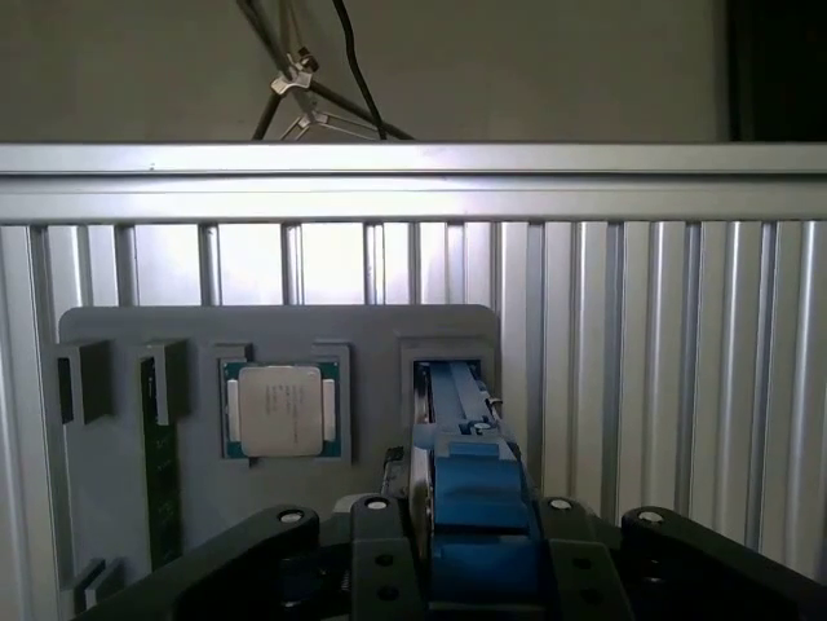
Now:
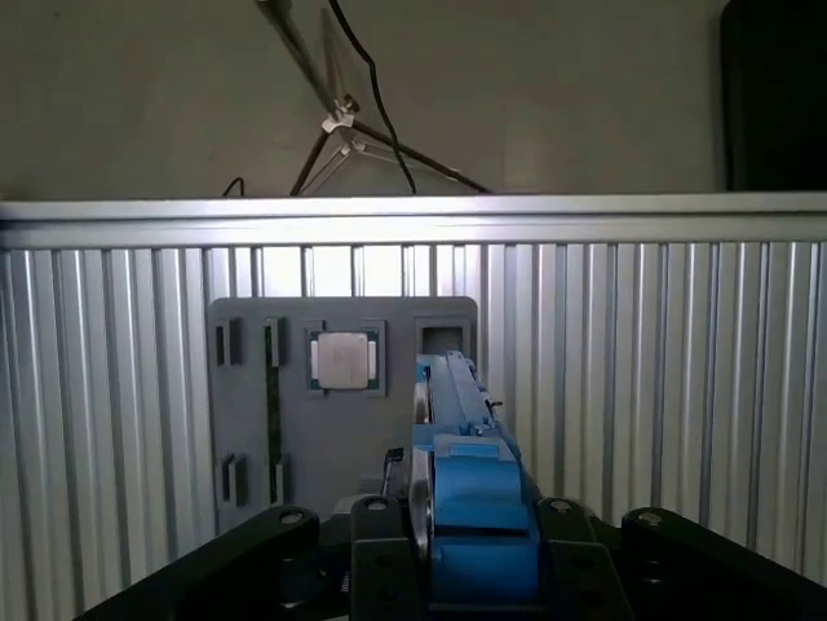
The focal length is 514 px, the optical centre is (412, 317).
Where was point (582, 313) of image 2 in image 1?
[644, 325]
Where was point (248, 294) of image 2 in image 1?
[113, 302]
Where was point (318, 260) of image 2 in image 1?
[228, 247]
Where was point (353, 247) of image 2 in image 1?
[285, 226]
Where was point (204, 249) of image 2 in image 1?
[36, 227]
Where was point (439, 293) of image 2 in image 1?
[425, 299]
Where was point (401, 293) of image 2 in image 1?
[364, 299]
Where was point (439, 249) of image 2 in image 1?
[424, 228]
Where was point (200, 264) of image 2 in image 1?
[30, 253]
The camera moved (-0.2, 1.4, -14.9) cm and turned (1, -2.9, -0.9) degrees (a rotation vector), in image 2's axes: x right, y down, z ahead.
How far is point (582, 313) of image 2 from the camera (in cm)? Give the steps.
In image 1: (644, 325)
Lens distortion: small
With the camera's turn undone = (644, 325) rotated by (-1, 2.9, 0.9) degrees = (676, 338)
Shift in x = 676 - 582 = 94 px
Pixels from centre = 676 - 412 = 264 px
Depth = (focal length * move right - pixels from centre * move ahead) / shift = (514 * (-0.2) - 264 * (-14.9)) / 94 = (-102.8 - (-3933.6)) / 94 = 3830.8 / 94 = 40.8 cm
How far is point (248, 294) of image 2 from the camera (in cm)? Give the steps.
In image 1: (113, 302)
Lens distortion: small
With the camera's turn undone = (113, 302) rotated by (-1, 2.9, 0.9) degrees = (147, 307)
Shift in x = 147 - 248 = -101 px
Pixels from centre = 147 - 412 = -265 px
Depth = (focal length * move right - pixels from centre * move ahead) / shift = (514 * (-0.2) - (-265) * (-14.9)) / (-101) = (-102.8 - 3948.5) / (-101) = -4051.3 / (-101) = 40.1 cm
